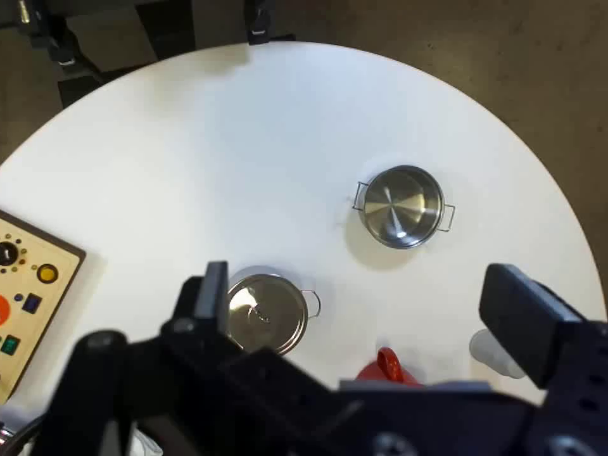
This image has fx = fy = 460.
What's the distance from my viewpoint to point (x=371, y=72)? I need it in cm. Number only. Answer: 56.8
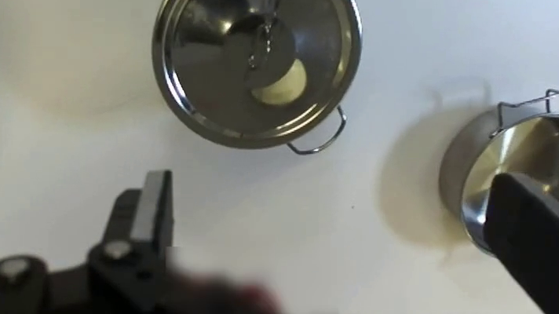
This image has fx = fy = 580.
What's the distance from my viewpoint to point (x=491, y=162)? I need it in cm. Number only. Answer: 36.9
